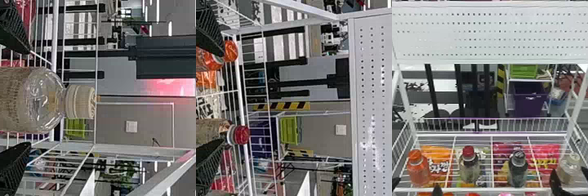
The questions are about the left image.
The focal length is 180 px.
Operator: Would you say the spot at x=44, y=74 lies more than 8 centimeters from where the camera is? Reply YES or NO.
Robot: YES
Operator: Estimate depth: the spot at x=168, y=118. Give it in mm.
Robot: around 1902 millimeters
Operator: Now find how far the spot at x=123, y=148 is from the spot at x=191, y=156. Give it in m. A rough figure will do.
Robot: around 0.13 meters
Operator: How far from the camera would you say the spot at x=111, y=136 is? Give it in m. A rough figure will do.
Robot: around 2.01 meters
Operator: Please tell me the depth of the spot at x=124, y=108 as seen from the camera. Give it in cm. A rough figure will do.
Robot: around 201 centimeters
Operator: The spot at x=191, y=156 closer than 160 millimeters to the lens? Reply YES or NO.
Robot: NO
